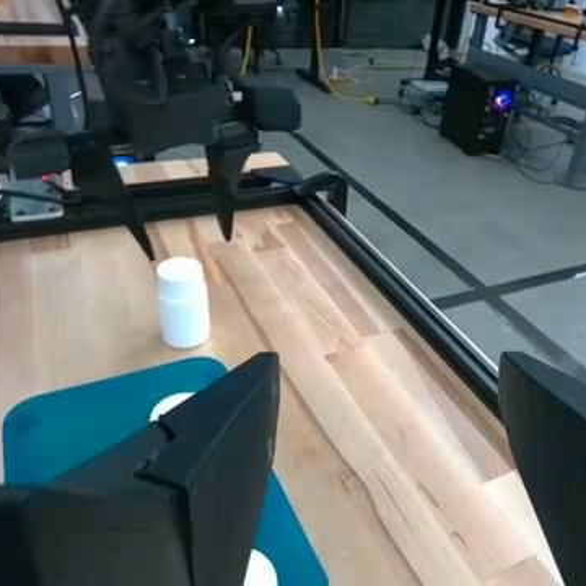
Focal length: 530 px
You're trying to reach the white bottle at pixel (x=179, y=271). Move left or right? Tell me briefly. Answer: Looks like left.
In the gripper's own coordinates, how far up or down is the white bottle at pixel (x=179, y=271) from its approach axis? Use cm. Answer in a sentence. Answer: You'd move 7.9 cm down.
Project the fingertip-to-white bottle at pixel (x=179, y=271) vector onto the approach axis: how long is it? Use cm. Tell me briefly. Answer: Something like 30.8 cm.
